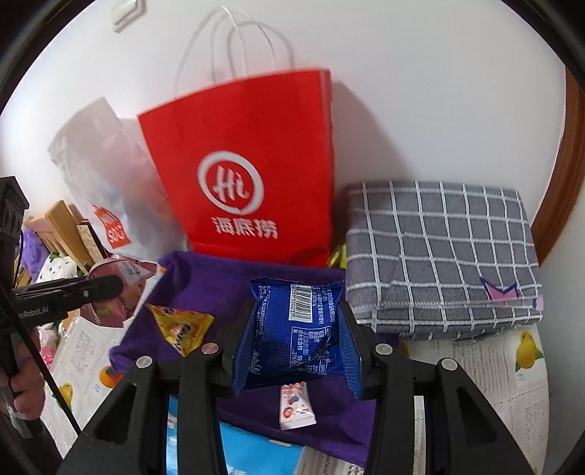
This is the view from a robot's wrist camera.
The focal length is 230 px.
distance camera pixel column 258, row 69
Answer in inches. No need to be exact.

9

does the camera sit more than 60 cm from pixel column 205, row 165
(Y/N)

N

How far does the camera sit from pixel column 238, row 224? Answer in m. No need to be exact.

0.29

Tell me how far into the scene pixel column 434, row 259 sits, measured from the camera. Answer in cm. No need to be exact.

26

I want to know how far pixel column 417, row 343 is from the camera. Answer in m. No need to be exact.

0.23

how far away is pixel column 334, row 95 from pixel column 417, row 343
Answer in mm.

342

